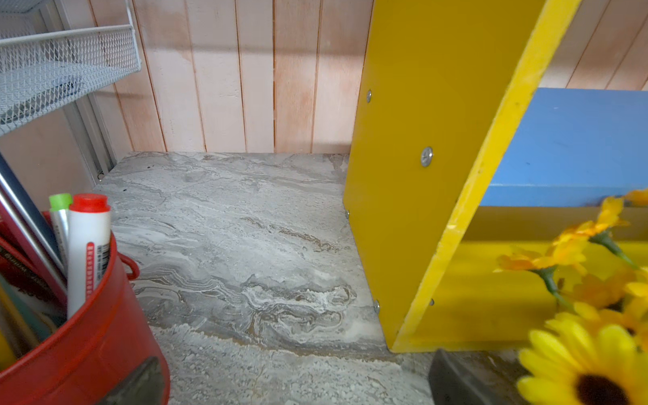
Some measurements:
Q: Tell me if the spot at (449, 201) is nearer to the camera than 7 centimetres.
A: no
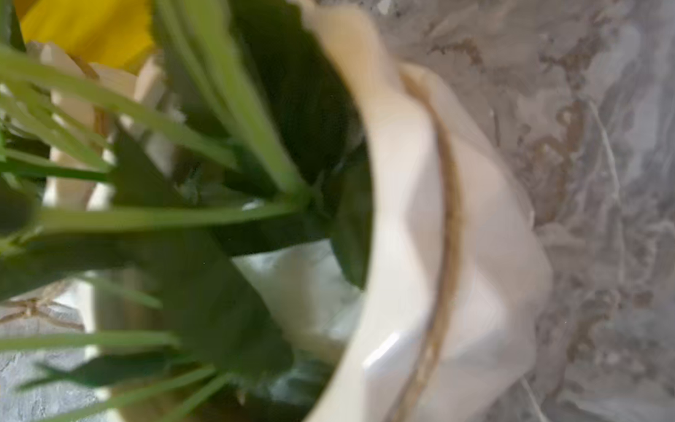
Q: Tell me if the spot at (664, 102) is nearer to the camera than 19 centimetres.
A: yes
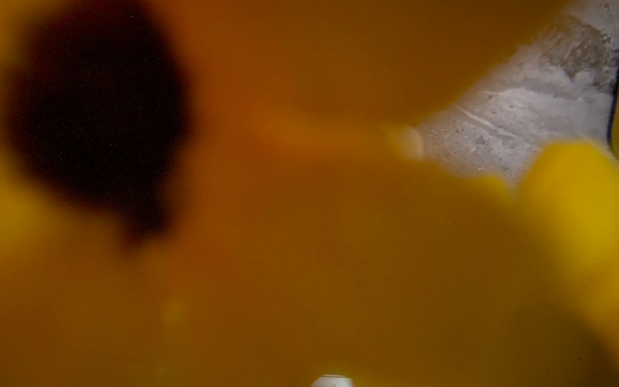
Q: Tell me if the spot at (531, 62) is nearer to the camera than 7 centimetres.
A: no
